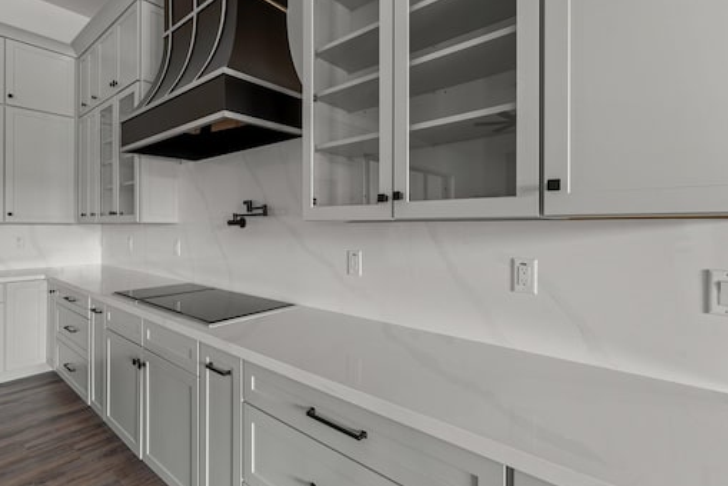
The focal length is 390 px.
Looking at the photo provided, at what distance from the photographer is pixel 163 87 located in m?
1.94

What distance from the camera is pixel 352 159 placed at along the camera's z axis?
1.43 meters

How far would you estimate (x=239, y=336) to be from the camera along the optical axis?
141 centimetres

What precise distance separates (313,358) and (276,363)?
113mm

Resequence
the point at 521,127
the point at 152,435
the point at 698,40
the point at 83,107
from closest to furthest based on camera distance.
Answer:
the point at 698,40, the point at 521,127, the point at 152,435, the point at 83,107

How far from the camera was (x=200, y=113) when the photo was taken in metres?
1.55

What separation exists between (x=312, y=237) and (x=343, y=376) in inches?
35.7

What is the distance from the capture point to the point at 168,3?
2.12m

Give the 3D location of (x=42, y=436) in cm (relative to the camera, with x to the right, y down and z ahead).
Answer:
(-188, 113, 219)

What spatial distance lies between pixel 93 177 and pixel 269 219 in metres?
1.98

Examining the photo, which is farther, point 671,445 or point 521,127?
point 521,127

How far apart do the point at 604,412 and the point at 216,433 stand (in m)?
1.24

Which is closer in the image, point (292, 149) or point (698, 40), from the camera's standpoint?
point (698, 40)

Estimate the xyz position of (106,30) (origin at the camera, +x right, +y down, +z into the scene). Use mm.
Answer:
(-1896, -1561, 2690)

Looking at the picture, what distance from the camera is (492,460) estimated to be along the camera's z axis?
808 millimetres

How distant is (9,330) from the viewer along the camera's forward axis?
9.17 feet

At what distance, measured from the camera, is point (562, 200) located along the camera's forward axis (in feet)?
3.13

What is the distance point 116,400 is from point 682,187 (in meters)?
2.53

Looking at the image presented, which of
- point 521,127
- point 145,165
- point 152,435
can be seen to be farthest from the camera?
point 145,165

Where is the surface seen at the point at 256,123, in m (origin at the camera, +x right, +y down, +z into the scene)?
(-0.44, -0.48, 1.54)

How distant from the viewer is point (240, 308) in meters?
1.82

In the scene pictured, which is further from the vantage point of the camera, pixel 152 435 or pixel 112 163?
pixel 112 163

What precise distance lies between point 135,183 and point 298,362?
207 centimetres
